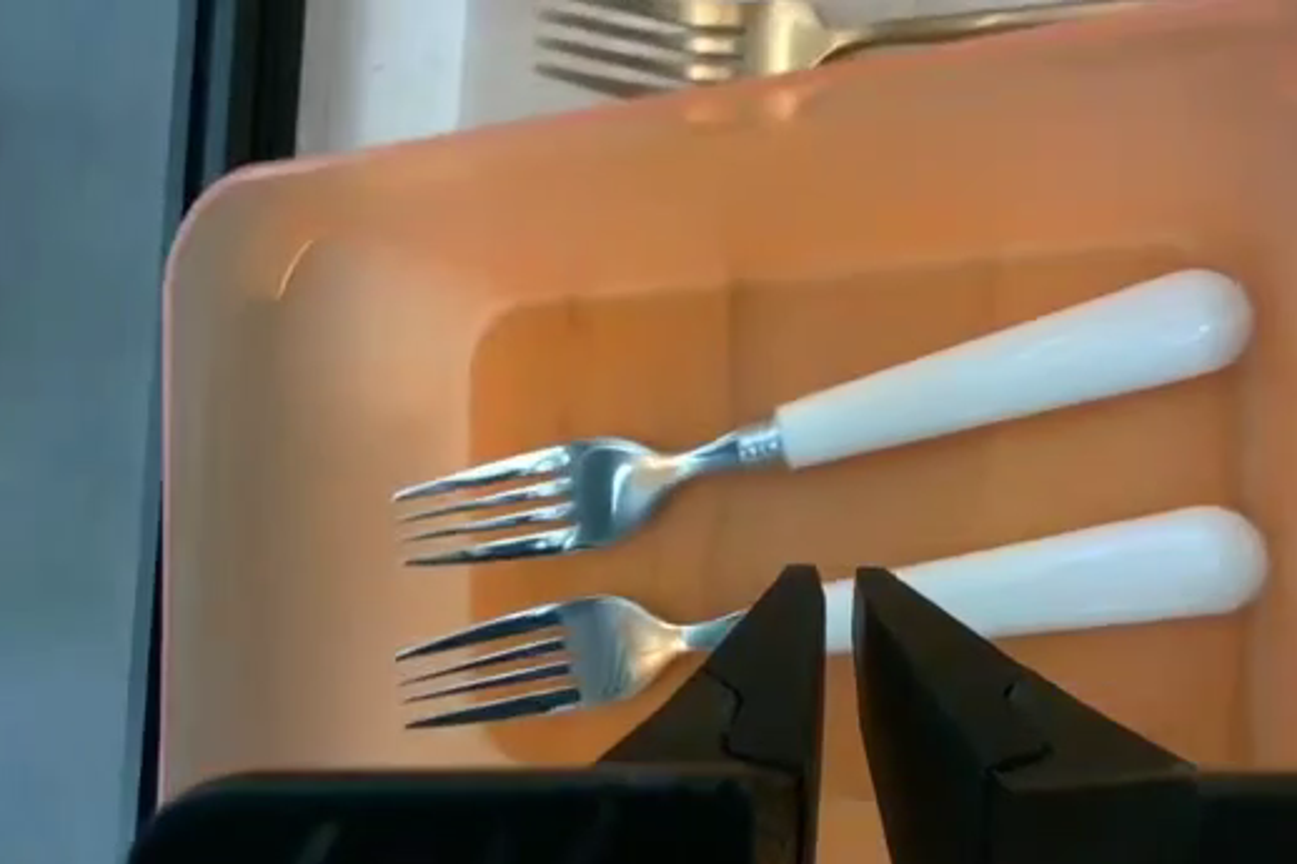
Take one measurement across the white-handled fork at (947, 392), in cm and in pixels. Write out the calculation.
Real size ≈ 17.1 cm
Endpoints: (413, 540), (1248, 309)
Apparent size = √((1248 − 413)² + (540 − 309)²) = 866 px
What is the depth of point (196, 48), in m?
0.205
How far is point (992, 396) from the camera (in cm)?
14.8
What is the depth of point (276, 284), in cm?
14.9
